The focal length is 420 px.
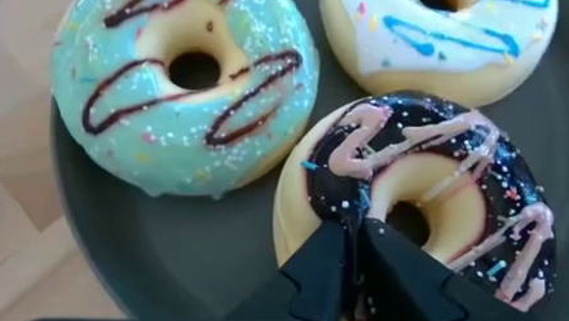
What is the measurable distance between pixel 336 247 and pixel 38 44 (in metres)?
0.14

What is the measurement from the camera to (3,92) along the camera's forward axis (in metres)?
0.15

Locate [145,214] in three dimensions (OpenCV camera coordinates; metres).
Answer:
(-0.044, 0.017, 0.135)

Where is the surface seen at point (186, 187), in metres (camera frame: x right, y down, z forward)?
(-0.027, 0.007, 0.117)

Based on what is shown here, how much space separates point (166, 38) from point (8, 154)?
0.242ft

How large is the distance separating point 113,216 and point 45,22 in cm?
8.8

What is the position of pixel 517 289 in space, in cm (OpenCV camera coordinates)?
(6.0, 3.3, 10.5)

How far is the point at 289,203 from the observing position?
0.373 feet

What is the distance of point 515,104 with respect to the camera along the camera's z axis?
0.16 m

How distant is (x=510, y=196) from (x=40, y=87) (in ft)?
0.53

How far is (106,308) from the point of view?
0.13 meters

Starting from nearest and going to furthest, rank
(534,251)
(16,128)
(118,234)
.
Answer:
(534,251) → (118,234) → (16,128)

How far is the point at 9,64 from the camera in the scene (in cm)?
15.9

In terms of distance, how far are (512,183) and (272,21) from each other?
0.280 feet

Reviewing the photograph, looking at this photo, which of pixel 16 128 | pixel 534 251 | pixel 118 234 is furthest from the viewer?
pixel 16 128

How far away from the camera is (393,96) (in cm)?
12.2

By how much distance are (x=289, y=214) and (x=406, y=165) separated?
0.04 metres

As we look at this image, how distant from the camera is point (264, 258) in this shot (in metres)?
0.14

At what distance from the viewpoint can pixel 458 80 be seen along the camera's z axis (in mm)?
129

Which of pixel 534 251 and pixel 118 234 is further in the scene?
pixel 118 234

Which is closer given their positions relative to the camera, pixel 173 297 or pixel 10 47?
pixel 173 297

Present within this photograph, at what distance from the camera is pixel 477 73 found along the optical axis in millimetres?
129

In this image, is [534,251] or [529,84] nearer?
[534,251]
